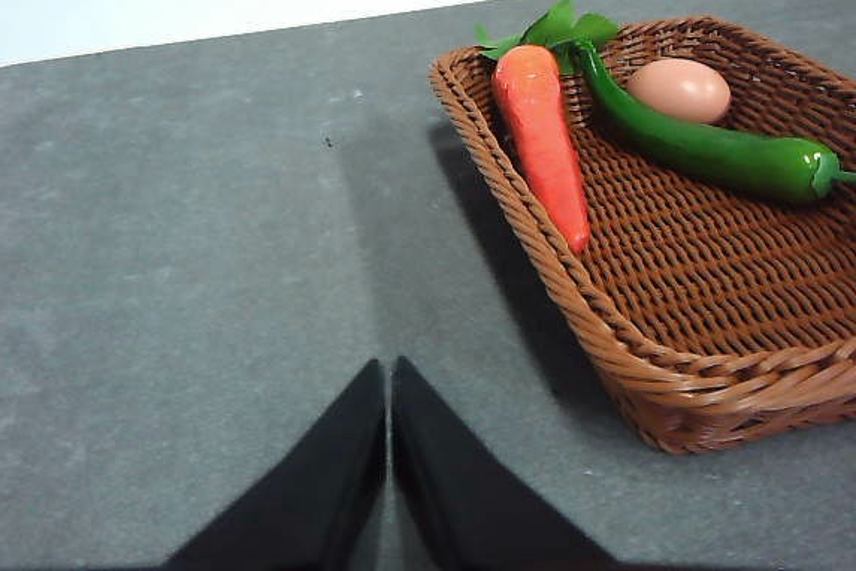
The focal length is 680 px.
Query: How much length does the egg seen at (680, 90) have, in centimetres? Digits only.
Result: 6
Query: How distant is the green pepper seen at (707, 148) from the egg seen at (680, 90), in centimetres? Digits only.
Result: 6
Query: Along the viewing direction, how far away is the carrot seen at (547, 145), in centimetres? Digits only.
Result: 35
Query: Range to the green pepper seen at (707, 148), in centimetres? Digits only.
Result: 35
